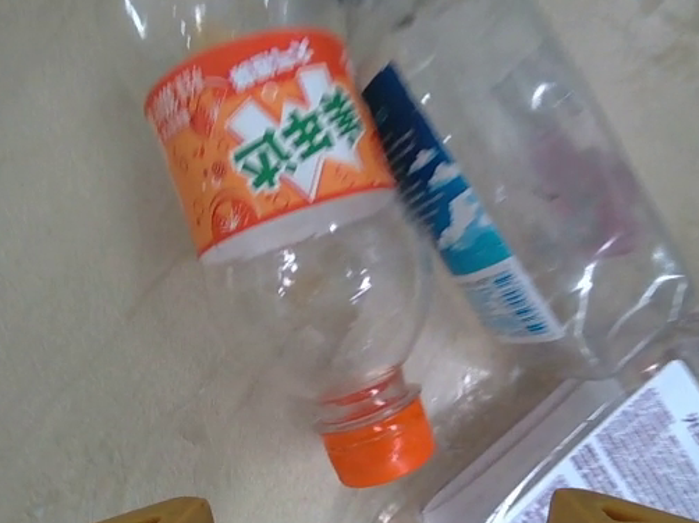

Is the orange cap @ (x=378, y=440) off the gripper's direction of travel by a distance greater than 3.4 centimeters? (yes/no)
no
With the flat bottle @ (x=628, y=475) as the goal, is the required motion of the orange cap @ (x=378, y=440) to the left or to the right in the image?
right
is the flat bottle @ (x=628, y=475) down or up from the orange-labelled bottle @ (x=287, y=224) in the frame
down
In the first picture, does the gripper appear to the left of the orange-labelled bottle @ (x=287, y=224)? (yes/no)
no
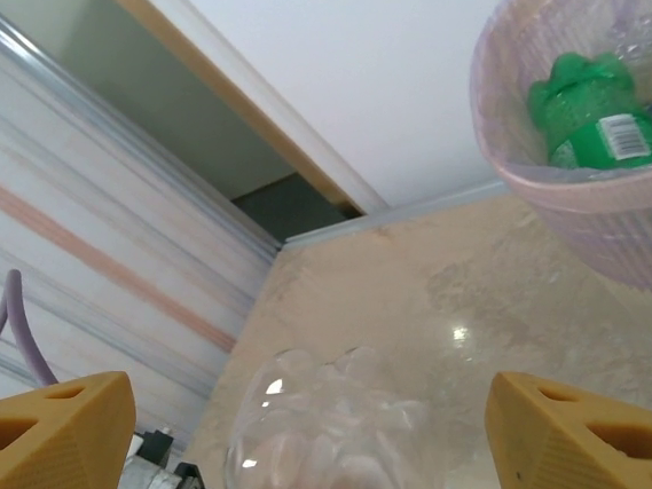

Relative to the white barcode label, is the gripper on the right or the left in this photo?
left
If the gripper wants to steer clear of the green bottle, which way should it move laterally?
left
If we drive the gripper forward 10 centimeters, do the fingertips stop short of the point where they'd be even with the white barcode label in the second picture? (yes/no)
yes
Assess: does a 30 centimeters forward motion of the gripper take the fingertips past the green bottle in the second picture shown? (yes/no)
yes
